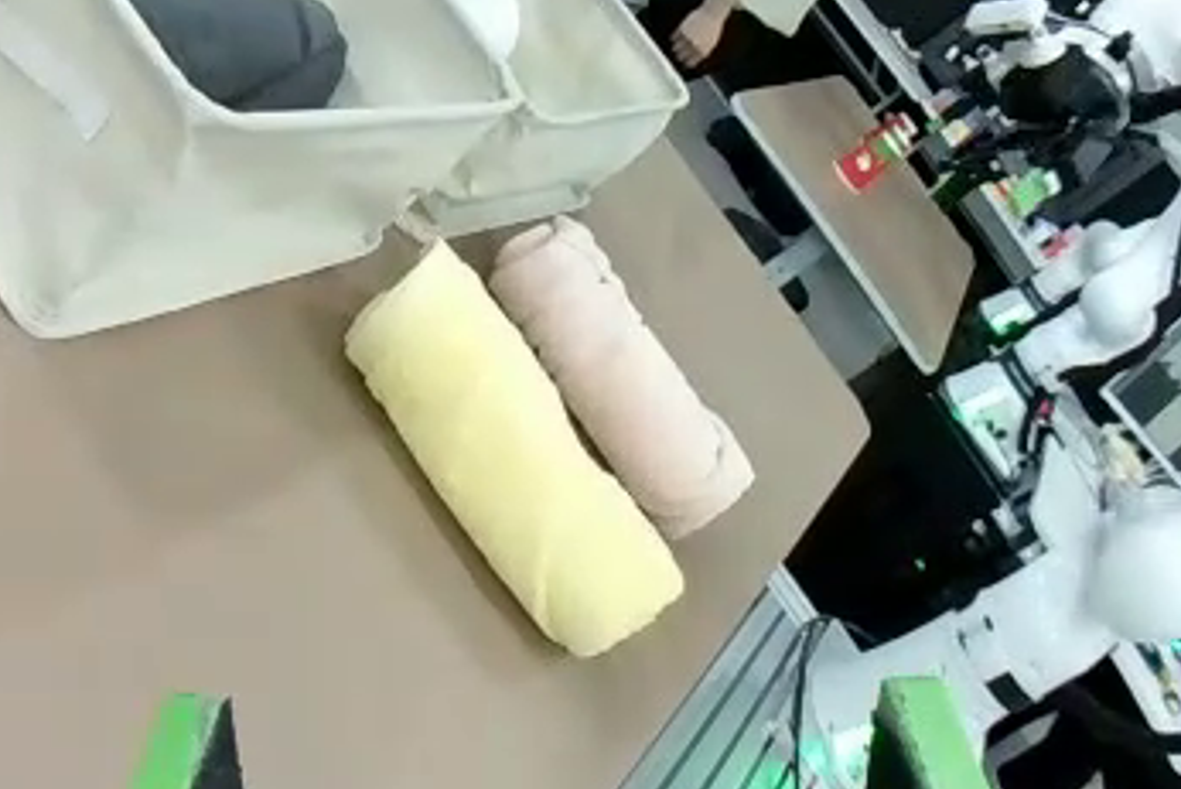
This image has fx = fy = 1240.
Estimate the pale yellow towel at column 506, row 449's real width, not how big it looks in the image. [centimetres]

7.5 centimetres.

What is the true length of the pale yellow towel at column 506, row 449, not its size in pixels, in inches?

8.1 inches.

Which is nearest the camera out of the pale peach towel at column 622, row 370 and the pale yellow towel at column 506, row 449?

The pale yellow towel.

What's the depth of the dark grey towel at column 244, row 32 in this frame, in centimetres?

60.5 centimetres.

